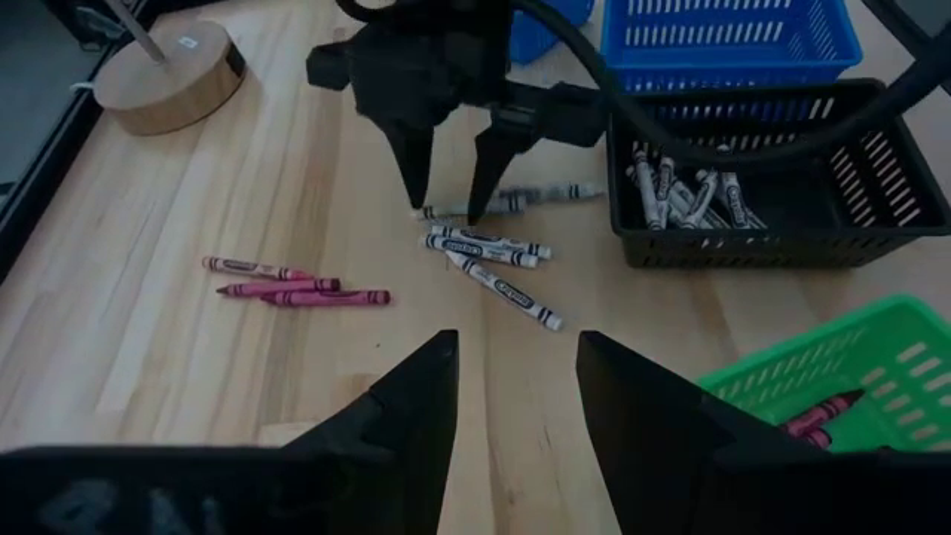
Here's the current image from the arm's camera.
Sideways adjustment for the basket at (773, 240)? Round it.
0.14 m to the right
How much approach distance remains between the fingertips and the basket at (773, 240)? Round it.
0.14 m
